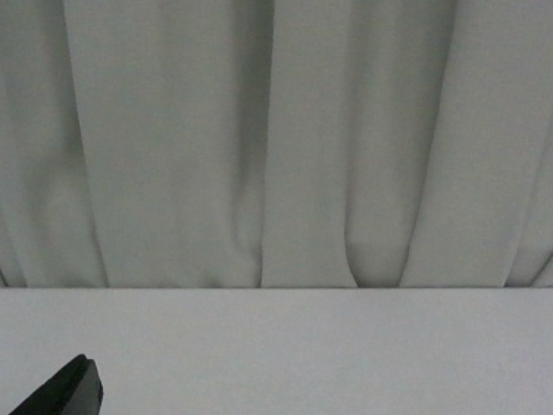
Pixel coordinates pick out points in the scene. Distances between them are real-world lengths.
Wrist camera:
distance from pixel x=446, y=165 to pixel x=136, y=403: 0.293 m
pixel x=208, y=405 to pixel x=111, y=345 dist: 0.105 m
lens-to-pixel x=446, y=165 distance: 0.451 m
